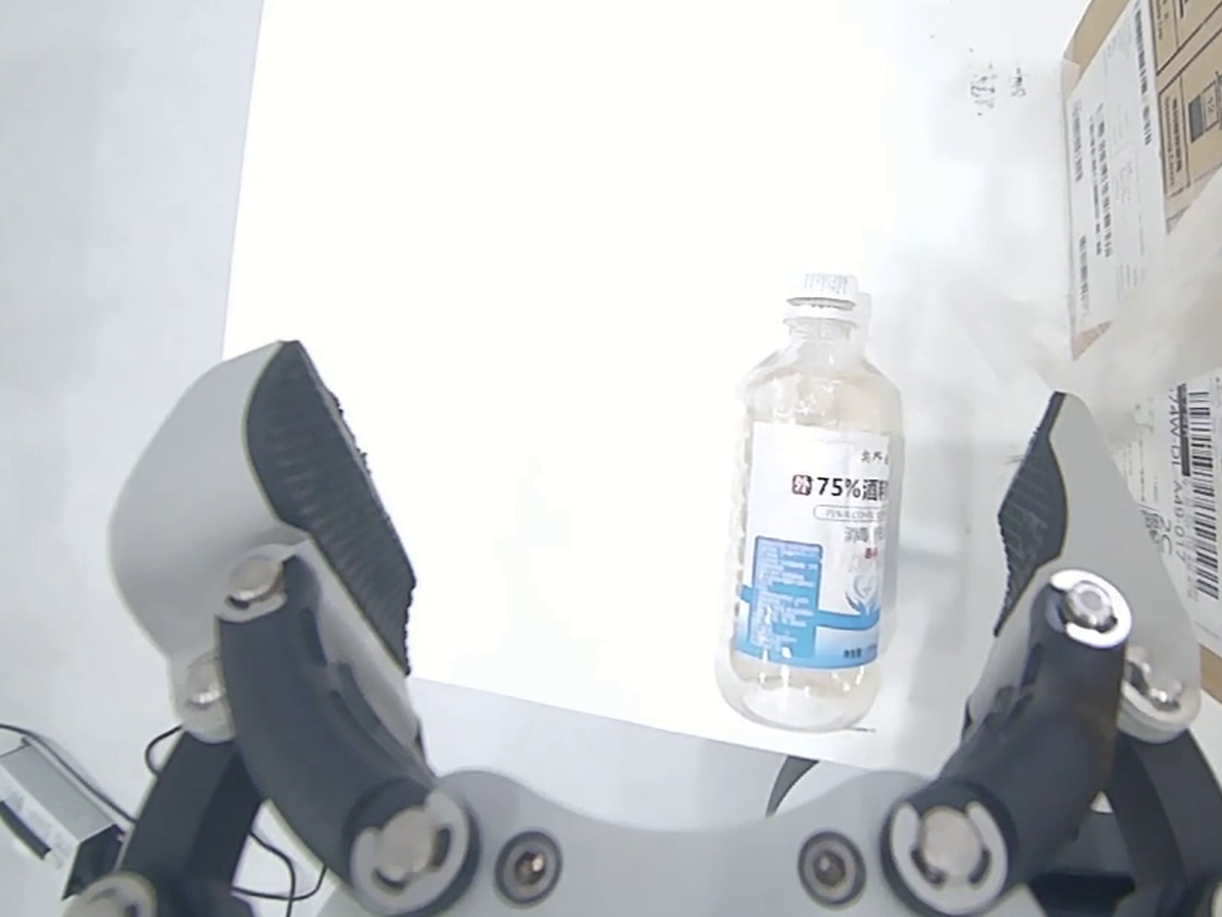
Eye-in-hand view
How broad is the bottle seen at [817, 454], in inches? roughly 2.5 inches
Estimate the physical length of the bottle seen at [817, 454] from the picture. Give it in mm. roughly 177 millimetres
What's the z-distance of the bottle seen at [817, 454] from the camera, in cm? roughly 27.1 centimetres
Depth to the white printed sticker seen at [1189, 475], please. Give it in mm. roughly 195 millimetres
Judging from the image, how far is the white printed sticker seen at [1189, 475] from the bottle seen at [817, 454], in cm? roughly 11.9 centimetres
